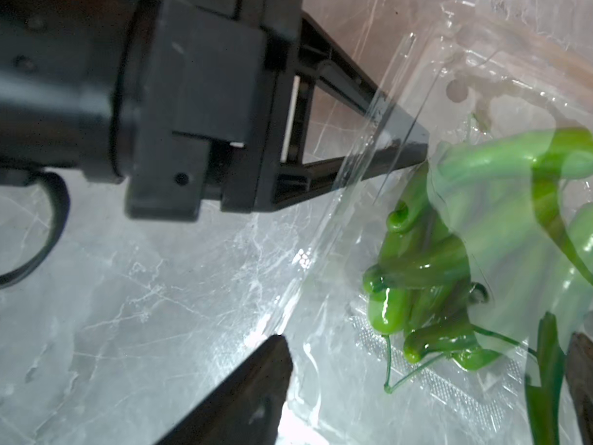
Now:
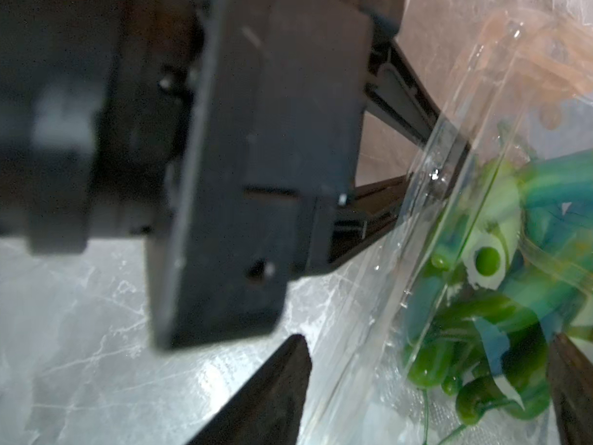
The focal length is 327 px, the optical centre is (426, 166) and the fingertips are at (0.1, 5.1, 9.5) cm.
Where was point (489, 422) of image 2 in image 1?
[440, 374]
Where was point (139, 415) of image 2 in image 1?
[145, 366]
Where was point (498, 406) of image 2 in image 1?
[446, 353]
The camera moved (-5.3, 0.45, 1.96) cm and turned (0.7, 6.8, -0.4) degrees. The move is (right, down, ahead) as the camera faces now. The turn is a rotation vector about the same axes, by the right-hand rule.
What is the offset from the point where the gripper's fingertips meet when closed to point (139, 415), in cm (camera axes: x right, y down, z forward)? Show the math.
Match in image 1: (145, 366)
Lens distortion: small
With the camera's turn undone = (145, 366) rotated by (-0.7, -6.8, 0.4) degrees = (65, 394)
Parallax in x = 65 - 139 = -74 px
Pixels from centre = 65 - 426 = -361 px
Depth = (focal length × move right - pixels from centre × move ahead) / parallax = (327 × (-5.3) - (-361) × 1.96) / (-74) = (-1733.1 - (-707.56)) / (-74) = -1025.54 / (-74) = 13.9 cm
Right of the camera ≈ -12.3 cm
Down from the camera ≈ 9.9 cm
From the fingertips = (right, down, depth) - fingertips = (-12.3, 9.9, 13.9) - (0.1, 5.1, 9.5) = (-12.4, 4.8, 4.4) cm
Would the fingertips close on that exact spot? no
